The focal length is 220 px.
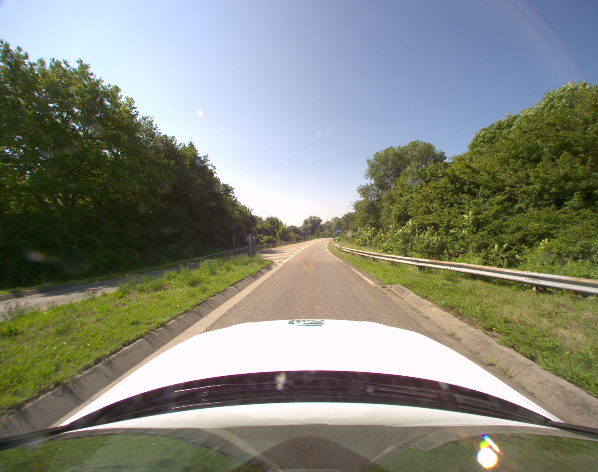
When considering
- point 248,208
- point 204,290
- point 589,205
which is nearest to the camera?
point 204,290

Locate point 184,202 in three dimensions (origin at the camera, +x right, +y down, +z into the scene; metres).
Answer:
(-13.02, -3.55, 24.56)

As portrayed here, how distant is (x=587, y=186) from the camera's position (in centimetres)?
976

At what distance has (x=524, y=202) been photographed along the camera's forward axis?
36.3 feet

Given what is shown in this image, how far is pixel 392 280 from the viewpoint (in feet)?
22.6

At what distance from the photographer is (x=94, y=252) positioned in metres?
15.4

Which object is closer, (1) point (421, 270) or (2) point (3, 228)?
(1) point (421, 270)

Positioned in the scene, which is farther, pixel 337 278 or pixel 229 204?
pixel 229 204

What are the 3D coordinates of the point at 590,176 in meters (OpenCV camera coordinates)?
(12.51, -2.50, 9.73)

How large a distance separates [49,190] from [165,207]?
8.46 metres

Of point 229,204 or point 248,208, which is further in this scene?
point 248,208

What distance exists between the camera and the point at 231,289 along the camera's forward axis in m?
6.19

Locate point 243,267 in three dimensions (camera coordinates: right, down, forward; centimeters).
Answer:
(-244, 135, 921)

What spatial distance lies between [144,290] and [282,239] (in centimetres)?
6240

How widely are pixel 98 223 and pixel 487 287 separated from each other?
72.9 ft

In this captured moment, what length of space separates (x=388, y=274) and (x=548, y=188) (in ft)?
29.4

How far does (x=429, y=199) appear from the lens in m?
17.0

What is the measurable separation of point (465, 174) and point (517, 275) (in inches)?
419

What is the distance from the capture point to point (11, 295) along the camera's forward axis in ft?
23.3

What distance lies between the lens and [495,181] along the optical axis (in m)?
12.5

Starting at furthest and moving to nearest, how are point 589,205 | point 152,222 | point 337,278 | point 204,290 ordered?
point 152,222, point 589,205, point 337,278, point 204,290

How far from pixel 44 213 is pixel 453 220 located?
23.0m

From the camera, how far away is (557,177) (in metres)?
10.2
